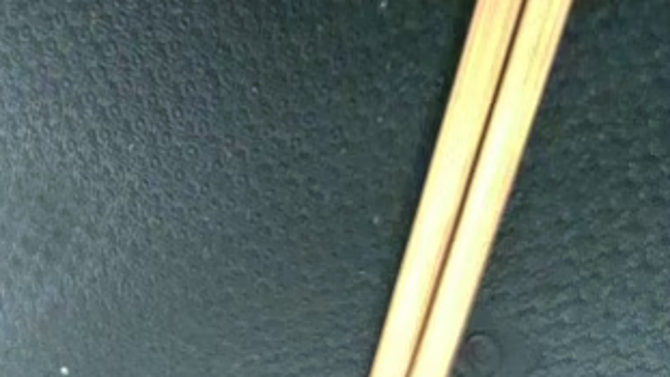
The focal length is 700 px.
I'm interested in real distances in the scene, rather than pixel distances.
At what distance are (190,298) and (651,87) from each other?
0.109m

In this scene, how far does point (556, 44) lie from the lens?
149 millimetres

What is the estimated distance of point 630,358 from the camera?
0.165m

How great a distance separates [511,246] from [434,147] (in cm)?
2.8

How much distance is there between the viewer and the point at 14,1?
15.4cm

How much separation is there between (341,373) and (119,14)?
10.0 cm

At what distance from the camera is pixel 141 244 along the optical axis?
16.7 centimetres

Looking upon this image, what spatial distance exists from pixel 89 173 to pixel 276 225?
0.156 feet

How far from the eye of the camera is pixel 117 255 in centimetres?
16.8

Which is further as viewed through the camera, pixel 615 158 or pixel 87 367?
pixel 87 367

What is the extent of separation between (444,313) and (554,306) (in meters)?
0.023

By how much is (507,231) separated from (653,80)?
4.0 cm

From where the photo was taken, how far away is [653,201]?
15.6 cm

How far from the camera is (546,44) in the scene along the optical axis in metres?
0.149

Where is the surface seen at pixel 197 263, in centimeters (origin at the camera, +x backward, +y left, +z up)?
(-16.7, 3.4, -1.8)

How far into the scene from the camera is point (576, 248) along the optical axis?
160mm

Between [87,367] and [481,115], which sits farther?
[87,367]

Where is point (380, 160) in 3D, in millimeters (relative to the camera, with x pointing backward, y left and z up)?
(-158, -9, 6)

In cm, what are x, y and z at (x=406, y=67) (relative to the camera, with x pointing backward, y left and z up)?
(-15.3, -1.4, 2.5)

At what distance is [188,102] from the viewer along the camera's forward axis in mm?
157
